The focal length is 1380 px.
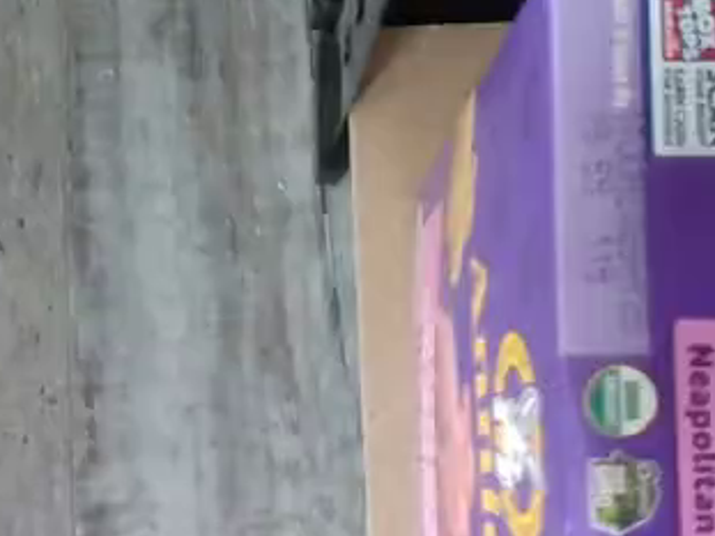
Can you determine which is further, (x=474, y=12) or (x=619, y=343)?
(x=474, y=12)

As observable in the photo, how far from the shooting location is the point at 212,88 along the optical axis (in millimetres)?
473

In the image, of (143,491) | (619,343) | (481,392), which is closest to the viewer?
(619,343)

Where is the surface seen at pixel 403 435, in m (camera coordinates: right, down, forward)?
(0.013, 0.047, 0.386)

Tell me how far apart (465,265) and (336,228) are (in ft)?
0.665

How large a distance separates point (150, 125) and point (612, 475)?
30.7cm

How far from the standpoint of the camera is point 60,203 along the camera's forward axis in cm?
46.1

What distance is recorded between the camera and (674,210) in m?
0.195

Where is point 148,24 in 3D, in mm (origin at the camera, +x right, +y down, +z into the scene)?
(-72, -84, 474)

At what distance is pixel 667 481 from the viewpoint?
0.190 meters

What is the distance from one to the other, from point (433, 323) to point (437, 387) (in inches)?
0.74

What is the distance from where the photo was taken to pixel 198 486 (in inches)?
17.79

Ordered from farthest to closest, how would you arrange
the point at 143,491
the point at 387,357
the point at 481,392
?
the point at 143,491 → the point at 387,357 → the point at 481,392

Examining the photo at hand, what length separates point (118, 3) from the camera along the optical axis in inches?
18.65

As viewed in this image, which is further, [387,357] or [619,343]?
[387,357]

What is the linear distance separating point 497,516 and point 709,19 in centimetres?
9.2

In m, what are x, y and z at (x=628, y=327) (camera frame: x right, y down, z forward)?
(0.037, 0.008, 0.193)

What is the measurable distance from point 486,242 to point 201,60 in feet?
0.815

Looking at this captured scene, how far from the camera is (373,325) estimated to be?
394 millimetres

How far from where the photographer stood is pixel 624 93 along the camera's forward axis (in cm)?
19.8

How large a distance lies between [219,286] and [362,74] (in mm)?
124

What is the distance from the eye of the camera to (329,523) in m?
0.455

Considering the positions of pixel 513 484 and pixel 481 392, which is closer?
pixel 513 484
